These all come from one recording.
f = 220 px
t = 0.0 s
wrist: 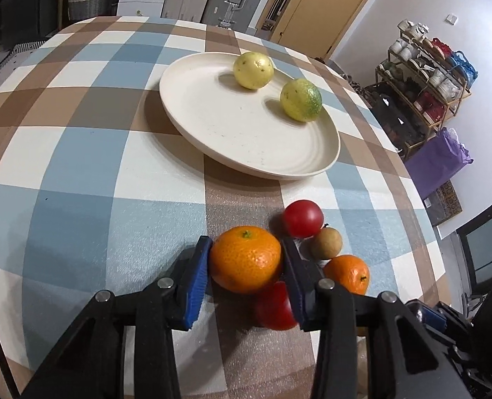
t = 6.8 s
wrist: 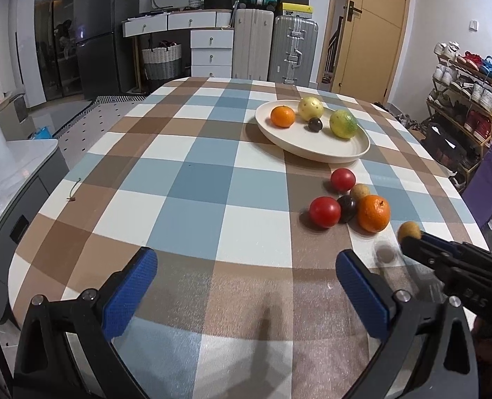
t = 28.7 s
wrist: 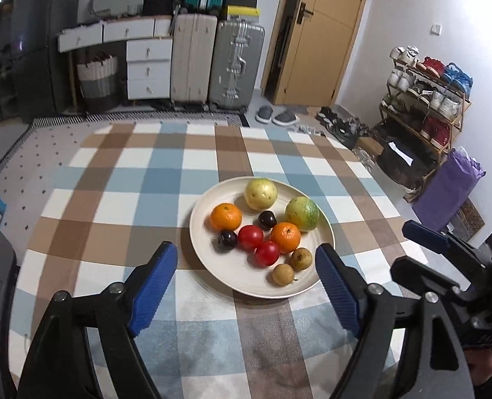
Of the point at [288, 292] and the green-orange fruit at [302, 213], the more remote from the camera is the green-orange fruit at [302, 213].
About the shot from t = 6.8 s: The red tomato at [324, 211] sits 20 centimetres from the camera.
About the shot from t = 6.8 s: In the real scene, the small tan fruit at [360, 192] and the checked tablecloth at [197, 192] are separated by 19 centimetres, point to point.
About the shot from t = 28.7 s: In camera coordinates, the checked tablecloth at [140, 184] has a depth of 33 centimetres.
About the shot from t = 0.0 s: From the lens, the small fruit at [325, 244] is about 15 centimetres away.
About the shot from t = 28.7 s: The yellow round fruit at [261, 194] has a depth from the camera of 30 centimetres.
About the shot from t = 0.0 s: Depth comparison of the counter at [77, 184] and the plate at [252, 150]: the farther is the plate.
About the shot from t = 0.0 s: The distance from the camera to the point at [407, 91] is 106 centimetres.
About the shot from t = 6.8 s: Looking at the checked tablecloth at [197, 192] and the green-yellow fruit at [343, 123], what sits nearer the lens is the checked tablecloth.
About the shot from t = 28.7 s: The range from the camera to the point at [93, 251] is 22 centimetres.
